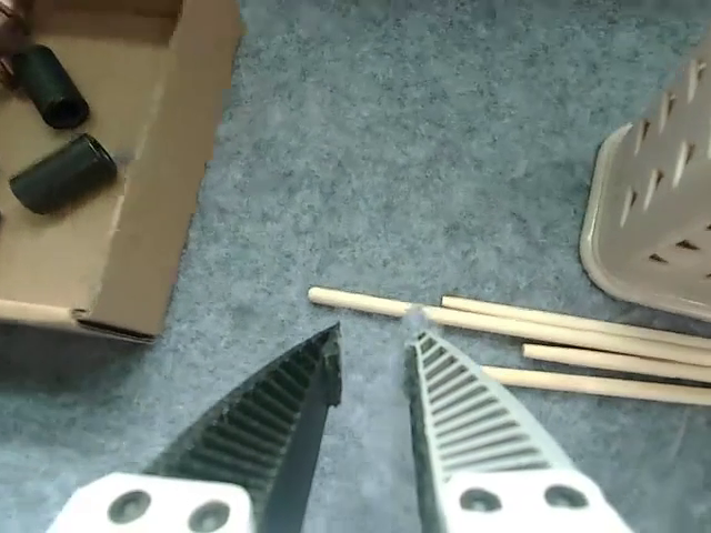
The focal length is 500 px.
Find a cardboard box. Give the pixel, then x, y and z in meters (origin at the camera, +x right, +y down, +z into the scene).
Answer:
(144, 222), at (-0.069, -0.014, 0.164)

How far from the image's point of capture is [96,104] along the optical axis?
0.718 ft

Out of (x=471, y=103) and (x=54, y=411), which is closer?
(x=54, y=411)

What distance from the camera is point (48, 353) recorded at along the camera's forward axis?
190 millimetres

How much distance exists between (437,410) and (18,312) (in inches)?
4.72

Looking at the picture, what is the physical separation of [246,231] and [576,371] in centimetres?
13.5

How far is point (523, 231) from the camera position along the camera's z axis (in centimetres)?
19.5

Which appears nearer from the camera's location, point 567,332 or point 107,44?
point 567,332

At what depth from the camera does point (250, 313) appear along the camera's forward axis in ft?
0.625

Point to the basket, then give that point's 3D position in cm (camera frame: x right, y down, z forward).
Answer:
(654, 211), at (8.6, -1.6, 14.5)

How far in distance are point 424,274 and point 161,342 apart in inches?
4.04

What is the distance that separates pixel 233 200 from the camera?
0.205 metres

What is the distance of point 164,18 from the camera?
0.227m

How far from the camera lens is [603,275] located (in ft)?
0.590

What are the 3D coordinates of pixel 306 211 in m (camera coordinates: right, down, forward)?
(-0.020, -0.022, 0.202)

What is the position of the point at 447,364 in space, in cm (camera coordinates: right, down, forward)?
(2.1, 2.3, 11.6)

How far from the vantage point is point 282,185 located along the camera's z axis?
0.206m

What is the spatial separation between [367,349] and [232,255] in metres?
0.064

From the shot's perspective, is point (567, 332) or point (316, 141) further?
point (316, 141)

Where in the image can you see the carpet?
(389, 144)
